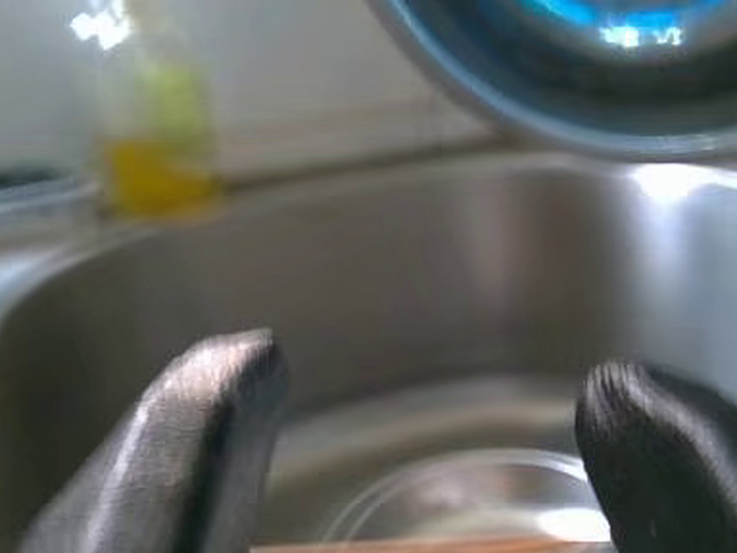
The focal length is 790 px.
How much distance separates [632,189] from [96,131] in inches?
15.00

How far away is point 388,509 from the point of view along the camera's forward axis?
0.45 m

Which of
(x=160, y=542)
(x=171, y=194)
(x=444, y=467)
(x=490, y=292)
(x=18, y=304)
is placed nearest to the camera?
(x=160, y=542)

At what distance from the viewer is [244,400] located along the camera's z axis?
0.261ft

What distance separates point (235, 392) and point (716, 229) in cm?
48.1

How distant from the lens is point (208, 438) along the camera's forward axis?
0.230 feet

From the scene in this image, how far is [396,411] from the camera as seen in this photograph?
599mm

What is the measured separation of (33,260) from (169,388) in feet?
1.39

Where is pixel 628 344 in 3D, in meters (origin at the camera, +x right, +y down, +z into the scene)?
(0.191, 0.050, 0.566)

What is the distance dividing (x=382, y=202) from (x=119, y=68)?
20.3cm

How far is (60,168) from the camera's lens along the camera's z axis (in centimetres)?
55.6

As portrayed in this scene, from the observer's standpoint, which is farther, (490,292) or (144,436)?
(490,292)

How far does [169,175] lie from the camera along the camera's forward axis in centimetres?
52.1

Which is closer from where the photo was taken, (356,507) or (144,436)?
(144,436)

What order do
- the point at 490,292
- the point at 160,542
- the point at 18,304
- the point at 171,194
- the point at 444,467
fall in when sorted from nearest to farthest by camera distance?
the point at 160,542
the point at 18,304
the point at 444,467
the point at 171,194
the point at 490,292

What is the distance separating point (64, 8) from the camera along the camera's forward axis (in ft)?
1.74

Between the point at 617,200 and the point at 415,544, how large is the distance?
0.922ft

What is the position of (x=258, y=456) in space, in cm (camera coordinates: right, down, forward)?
(-1.2, 2.0, 8.6)

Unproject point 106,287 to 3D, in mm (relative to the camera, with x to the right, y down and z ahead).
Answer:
(-162, 7, 484)

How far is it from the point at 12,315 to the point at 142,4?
8.64 inches

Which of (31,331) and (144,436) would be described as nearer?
(144,436)

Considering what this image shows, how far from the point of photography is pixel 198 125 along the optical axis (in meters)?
0.52

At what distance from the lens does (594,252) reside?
1.855 ft
